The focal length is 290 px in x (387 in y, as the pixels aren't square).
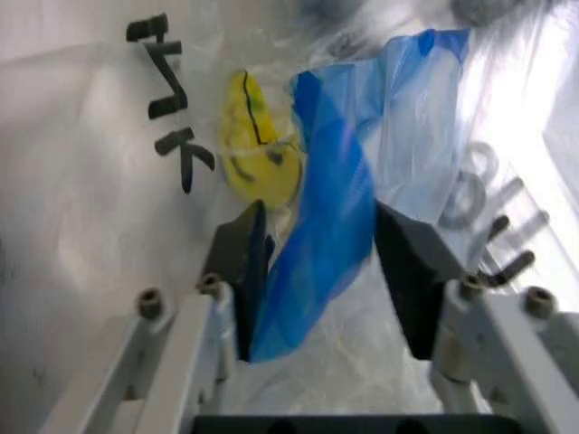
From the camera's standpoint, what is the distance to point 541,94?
0.172 metres

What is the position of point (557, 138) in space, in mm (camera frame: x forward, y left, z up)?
(164, -153, 35)

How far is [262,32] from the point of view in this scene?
23.7 cm

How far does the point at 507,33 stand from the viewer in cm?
18.4

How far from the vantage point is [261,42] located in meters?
0.239

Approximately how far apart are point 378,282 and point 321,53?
0.137 meters

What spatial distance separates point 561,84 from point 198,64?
0.252 meters

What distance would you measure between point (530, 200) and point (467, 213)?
0.032 metres

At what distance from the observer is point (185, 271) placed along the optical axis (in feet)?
0.775

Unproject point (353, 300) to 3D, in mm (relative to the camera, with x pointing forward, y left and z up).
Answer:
(181, -41, -37)

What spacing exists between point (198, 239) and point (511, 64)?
23.4 cm

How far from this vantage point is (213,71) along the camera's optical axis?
24.7 cm

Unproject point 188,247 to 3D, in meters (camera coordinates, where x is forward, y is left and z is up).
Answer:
(0.238, 0.080, -0.017)

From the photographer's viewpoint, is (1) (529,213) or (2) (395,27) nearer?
(1) (529,213)

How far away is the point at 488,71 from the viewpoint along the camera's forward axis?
0.181 metres

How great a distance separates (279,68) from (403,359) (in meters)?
0.184

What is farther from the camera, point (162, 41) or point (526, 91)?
point (162, 41)

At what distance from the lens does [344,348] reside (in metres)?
0.178

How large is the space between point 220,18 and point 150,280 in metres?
0.170

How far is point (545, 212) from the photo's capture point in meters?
0.153

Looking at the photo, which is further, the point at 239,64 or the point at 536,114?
the point at 239,64
